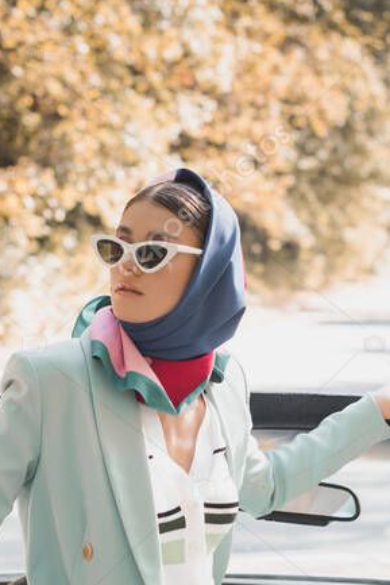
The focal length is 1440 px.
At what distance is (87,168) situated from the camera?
18.6 m

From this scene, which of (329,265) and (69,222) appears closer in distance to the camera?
(69,222)

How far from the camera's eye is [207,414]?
255 centimetres

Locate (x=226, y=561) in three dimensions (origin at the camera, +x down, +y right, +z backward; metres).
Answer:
(0.49, 0.06, -2.63)

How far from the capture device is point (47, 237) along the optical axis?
884 inches

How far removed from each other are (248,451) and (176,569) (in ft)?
1.38

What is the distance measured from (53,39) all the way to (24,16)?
457mm

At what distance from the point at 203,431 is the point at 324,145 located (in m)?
32.4

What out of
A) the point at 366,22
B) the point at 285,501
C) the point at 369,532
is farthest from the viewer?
the point at 366,22

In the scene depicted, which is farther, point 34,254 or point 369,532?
point 34,254

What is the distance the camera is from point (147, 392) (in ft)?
7.76

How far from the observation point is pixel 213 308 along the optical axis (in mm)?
2405

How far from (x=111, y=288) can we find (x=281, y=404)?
31.7 inches

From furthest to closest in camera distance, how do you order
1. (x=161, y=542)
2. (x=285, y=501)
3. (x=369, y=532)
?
1. (x=369, y=532)
2. (x=285, y=501)
3. (x=161, y=542)

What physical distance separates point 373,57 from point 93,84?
134 inches

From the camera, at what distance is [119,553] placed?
2313 millimetres

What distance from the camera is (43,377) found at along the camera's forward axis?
233 cm

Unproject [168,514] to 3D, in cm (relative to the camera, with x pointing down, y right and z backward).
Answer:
(36, -4, -238)

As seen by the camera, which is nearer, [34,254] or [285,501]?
[285,501]

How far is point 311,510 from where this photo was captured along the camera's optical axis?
3.11m

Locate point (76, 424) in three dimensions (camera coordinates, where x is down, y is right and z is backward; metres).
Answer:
(0.21, -0.19, -2.33)

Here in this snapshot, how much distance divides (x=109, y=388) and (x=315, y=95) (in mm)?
18721

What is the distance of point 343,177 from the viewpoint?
36884 millimetres
